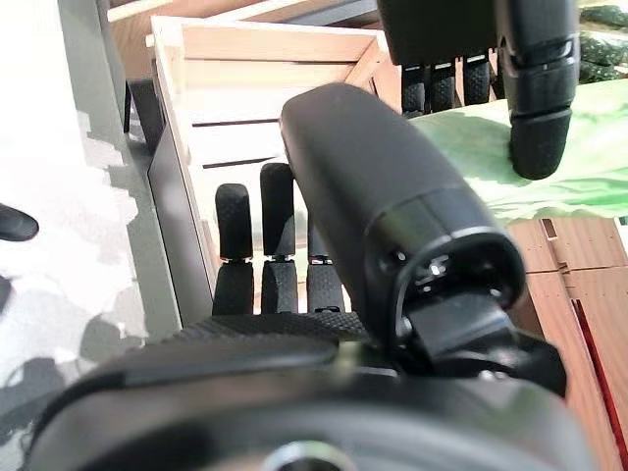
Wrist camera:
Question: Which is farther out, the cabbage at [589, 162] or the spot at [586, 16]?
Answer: the spot at [586, 16]

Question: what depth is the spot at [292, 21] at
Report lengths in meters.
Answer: around 0.423 meters

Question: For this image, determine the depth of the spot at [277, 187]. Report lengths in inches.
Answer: around 5.2 inches

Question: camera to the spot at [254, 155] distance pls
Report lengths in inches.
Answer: around 18.0 inches

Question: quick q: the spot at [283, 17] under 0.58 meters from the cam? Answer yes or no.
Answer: yes

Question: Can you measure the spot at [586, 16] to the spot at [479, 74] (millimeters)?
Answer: around 213 millimeters

